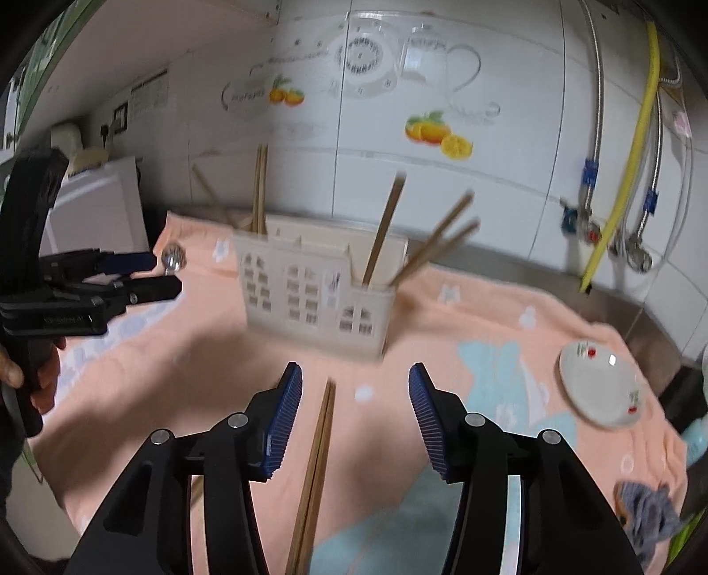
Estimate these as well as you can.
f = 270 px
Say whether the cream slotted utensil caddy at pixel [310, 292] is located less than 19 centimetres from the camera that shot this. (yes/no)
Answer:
No
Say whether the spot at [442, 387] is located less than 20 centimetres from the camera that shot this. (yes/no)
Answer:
No
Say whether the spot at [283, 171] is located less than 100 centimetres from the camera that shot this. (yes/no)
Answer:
Yes
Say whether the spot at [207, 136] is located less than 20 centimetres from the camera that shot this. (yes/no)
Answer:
No
